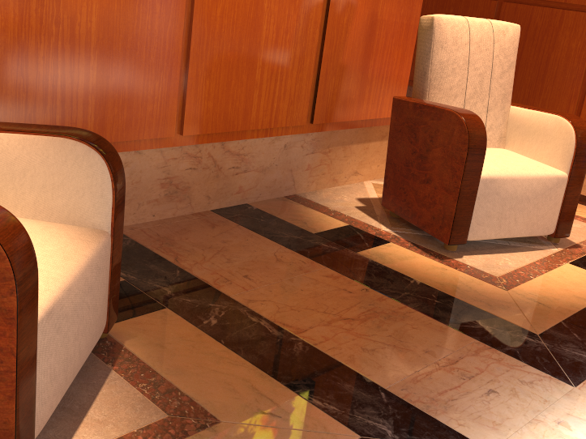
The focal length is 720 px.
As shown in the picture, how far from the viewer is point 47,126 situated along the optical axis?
74.8 inches

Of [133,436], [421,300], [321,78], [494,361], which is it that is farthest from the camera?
[321,78]

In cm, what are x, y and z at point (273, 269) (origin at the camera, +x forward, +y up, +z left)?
(270, -19, 7)

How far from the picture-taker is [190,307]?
2322mm

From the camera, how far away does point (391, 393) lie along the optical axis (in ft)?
6.58

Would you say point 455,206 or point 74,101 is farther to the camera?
point 455,206

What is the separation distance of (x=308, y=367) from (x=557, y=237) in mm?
1796

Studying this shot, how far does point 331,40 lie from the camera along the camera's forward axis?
3.40 m

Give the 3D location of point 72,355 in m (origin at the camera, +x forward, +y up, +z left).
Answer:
(1.65, -0.31, 0.51)

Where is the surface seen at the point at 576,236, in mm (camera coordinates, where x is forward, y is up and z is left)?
(3575, -84, -1394)

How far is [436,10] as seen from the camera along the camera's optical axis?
5.97 metres

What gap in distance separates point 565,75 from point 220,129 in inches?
130

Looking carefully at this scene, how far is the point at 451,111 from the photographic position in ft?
9.87

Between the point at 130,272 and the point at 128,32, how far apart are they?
2.87 ft

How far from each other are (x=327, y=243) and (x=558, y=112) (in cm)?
127

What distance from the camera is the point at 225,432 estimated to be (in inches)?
68.6

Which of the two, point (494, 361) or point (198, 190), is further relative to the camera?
point (198, 190)

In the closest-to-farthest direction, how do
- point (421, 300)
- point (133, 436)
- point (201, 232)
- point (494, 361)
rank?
point (133, 436) < point (494, 361) < point (421, 300) < point (201, 232)

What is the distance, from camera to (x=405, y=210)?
3.32 meters

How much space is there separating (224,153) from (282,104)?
367mm

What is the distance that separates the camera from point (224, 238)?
293 cm

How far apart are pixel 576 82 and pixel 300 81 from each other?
9.31 ft

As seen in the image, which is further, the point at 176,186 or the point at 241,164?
the point at 241,164
